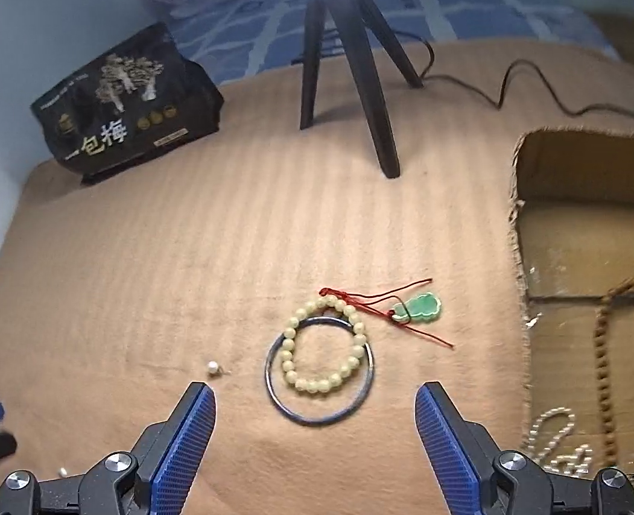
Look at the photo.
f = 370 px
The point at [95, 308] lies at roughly 32.0 centimetres from the camera.
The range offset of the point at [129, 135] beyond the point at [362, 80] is 13.7 centimetres.
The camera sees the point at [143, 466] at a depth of 6.8 centimetres.
